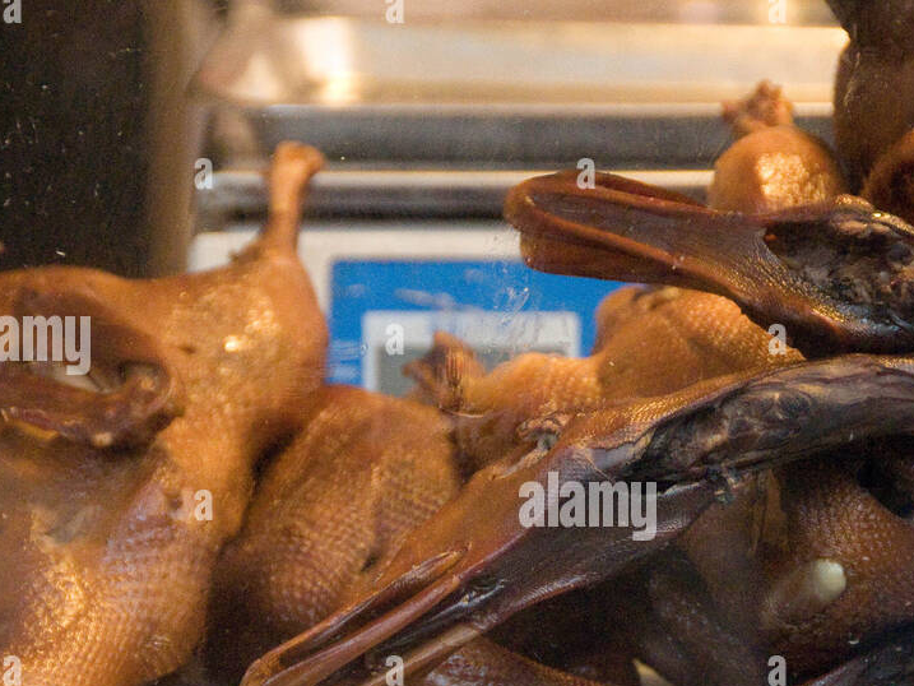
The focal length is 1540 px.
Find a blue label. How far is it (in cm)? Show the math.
Location: (450, 306)
Edges: (332, 323), (620, 286)
Size in the image = √((620 - 332)² + (323 - 286)²) = 290 px
Real size ≈ 10.3 cm
Depth = focal length · real size / size in the image = 1540 · 10.3 / 290 = 54.7 cm
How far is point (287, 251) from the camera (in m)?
0.58
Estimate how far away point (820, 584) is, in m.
0.53
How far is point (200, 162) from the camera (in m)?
0.57
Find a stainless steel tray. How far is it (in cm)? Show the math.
Location: (514, 87)
Edges: (195, 87), (831, 82)
Size in the image = √((831 - 195)² + (87 - 82)²) = 636 px
Real size ≈ 23.3 cm
Depth = focal length · real size / size in the image = 1540 · 23.3 / 636 = 56.4 cm
